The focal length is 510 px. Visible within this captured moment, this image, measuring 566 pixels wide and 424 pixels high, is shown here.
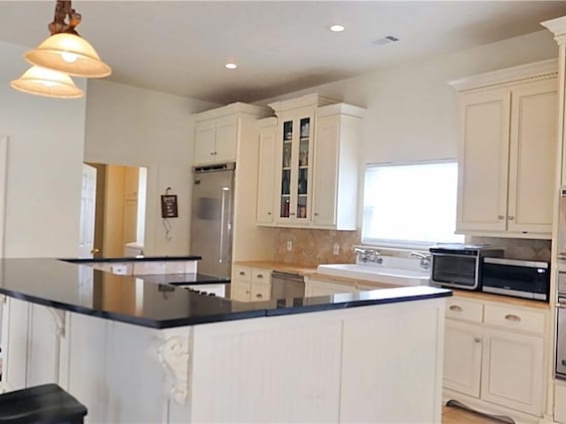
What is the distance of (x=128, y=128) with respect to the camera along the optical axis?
19.2 feet

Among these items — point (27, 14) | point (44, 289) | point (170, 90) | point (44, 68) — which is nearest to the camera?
point (44, 289)

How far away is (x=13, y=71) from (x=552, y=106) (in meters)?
4.40

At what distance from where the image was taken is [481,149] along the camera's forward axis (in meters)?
3.79

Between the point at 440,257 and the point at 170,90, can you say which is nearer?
the point at 440,257

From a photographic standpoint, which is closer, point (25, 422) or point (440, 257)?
point (25, 422)

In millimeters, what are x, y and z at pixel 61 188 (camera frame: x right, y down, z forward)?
(-2125, -224, 4914)

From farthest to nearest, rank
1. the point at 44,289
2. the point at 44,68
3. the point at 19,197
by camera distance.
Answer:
1. the point at 19,197
2. the point at 44,68
3. the point at 44,289

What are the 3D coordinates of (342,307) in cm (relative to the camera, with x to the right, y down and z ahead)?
(24, 38, 204)

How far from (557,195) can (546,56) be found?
49.1 inches

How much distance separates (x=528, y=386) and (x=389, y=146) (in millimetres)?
2405

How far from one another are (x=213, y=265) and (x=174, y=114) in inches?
74.5

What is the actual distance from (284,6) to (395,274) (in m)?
2.32

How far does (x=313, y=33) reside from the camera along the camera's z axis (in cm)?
398

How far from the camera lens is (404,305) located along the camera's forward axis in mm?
2318

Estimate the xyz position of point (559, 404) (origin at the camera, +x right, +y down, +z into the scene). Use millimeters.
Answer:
(1672, 1166, 3117)

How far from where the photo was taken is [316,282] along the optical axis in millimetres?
4642

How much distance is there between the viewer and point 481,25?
3.74 meters

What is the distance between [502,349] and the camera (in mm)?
3407

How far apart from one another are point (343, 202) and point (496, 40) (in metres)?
1.91

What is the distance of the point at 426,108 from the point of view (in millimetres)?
4566

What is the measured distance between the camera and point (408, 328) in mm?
2347

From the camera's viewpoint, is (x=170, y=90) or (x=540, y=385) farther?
(x=170, y=90)
